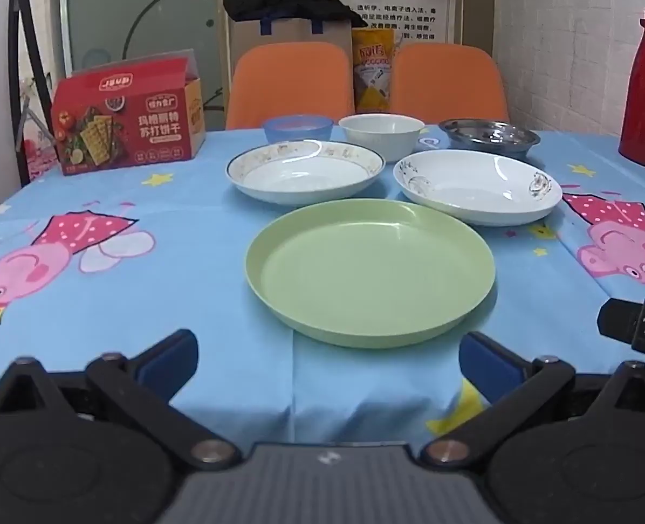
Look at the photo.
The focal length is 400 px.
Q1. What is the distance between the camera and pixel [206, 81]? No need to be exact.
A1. 148cm

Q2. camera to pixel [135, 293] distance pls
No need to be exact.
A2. 28cm

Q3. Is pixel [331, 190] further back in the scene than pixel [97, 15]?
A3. No

